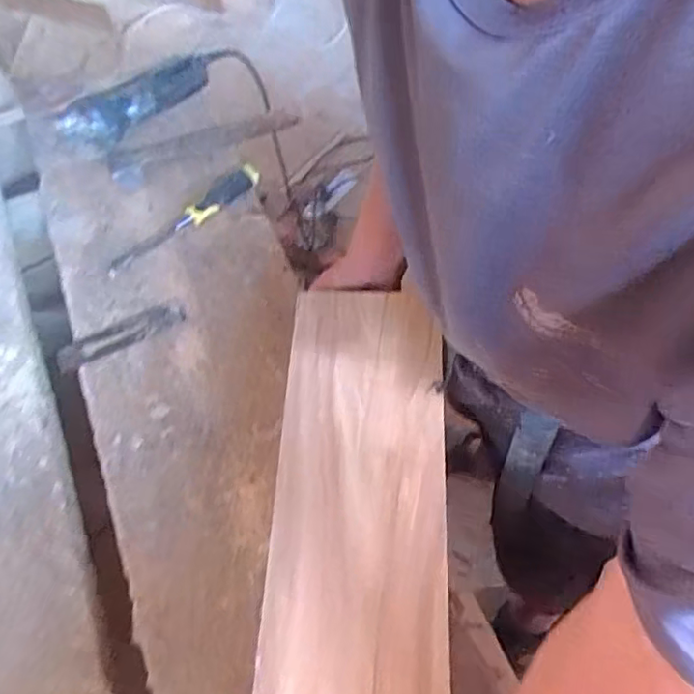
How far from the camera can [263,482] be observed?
0.692 metres

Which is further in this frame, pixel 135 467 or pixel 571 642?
pixel 135 467

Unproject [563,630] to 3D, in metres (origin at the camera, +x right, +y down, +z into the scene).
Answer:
(0.117, 0.154, 0.321)

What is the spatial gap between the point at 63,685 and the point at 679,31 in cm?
72.6

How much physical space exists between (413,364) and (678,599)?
1.242 ft

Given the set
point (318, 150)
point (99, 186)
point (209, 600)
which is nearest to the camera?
point (209, 600)

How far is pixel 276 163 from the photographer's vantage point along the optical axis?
5.320 feet

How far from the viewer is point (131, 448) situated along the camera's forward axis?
28.24 inches

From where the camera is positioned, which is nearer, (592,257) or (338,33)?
(592,257)

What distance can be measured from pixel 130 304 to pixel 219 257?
0.138 metres

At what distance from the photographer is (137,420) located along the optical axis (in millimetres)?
734

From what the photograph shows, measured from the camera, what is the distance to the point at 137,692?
59.7 cm

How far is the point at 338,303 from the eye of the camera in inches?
24.53

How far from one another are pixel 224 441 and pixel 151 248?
32.0 cm

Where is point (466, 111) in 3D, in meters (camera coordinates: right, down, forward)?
(0.043, -0.085, 0.214)

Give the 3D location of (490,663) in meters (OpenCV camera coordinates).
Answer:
(0.143, 0.316, 0.592)

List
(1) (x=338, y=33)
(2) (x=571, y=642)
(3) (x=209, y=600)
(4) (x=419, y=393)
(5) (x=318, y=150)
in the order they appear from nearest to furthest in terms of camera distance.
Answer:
(2) (x=571, y=642), (4) (x=419, y=393), (3) (x=209, y=600), (5) (x=318, y=150), (1) (x=338, y=33)

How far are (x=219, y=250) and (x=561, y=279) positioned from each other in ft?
2.195

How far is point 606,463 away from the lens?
49.0cm

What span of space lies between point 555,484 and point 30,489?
23.17 inches

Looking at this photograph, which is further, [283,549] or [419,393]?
[419,393]

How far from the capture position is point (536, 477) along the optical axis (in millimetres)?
567

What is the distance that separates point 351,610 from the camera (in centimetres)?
48.2
